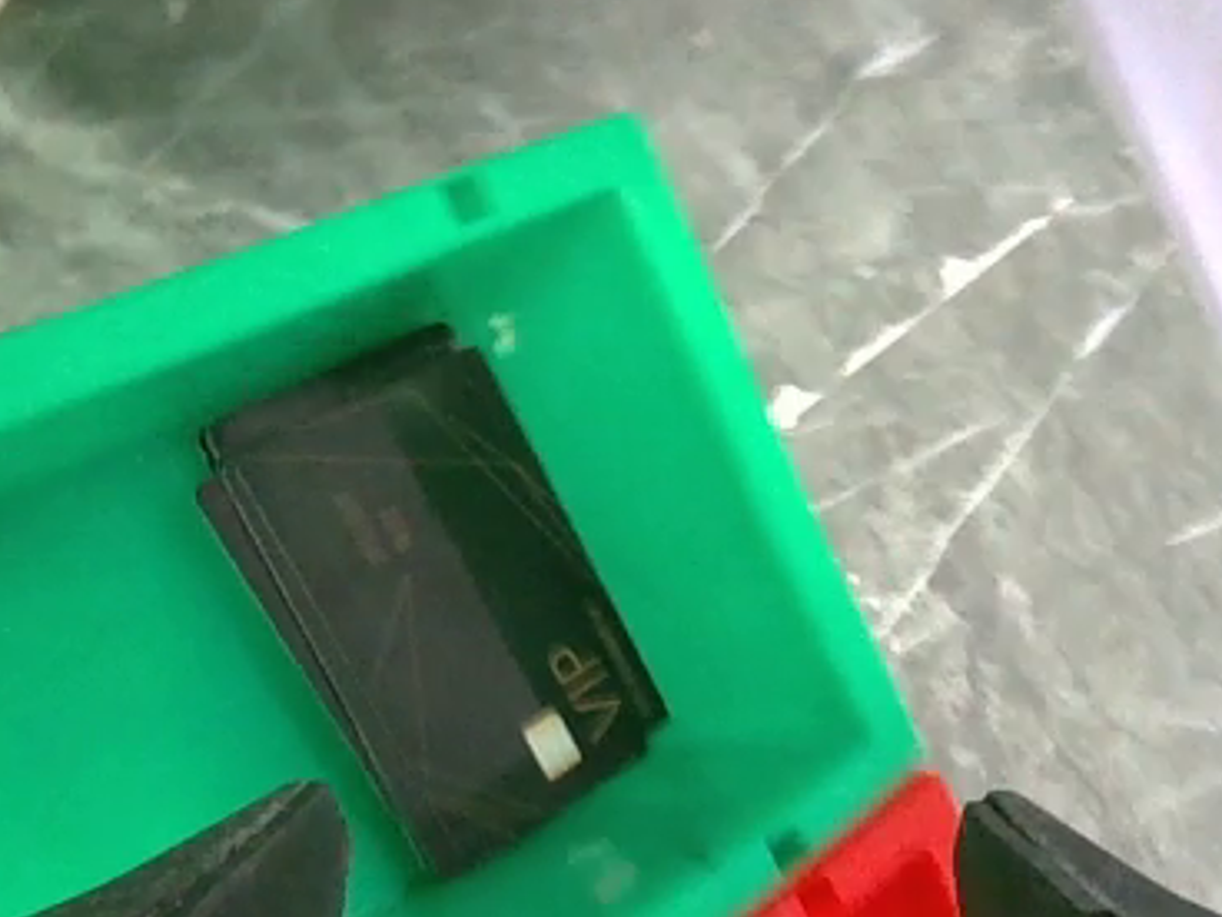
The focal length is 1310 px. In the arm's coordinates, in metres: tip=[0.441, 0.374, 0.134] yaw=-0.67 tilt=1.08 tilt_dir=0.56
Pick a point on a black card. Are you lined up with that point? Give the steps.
Black card: pixel (383, 506)
Where the gripper would land if lowered vertically: (371, 794)
Gap right in the picture ~ -0.001 m
Gap up in the picture ~ 0.053 m
Picture right, in the arm's axes = (cos(yaw), sin(yaw)) = (cos(-0.67), sin(-0.67)) = (0.784, -0.621)
Picture up, in the arm's axes = (-sin(yaw), cos(yaw)) = (0.621, 0.784)
Move = gap right * picture right + gap up * picture up = -0.001 * (0.784, -0.621) + 0.053 * (0.621, 0.784) = (0.032, 0.042) m
New position = tip + move = (0.441, 0.374) + (0.032, 0.042) = (0.473, 0.416) m
Length of the move = sqrt(0.032**2 + 0.042**2) = 0.053 m
Lined up (within 0.02 m)? 0.053 >= 0.02, so no
